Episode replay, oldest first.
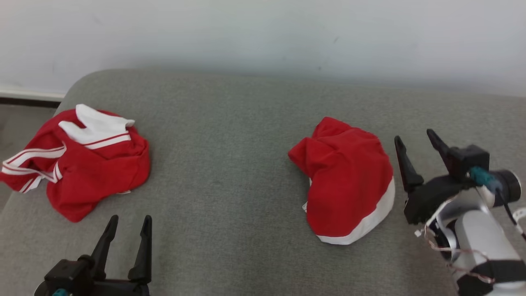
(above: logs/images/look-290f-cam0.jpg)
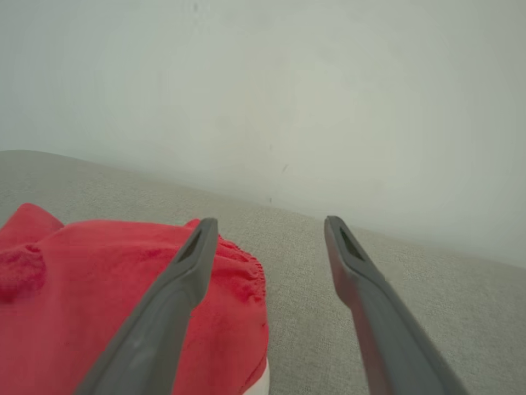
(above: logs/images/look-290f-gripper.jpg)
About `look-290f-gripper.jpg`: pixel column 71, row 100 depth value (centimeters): 64
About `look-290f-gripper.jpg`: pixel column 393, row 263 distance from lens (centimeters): 29
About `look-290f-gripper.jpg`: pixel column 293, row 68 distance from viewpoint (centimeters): 45
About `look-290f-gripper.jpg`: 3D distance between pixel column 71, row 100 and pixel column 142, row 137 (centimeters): 19
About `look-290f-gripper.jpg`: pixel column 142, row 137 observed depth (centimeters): 62
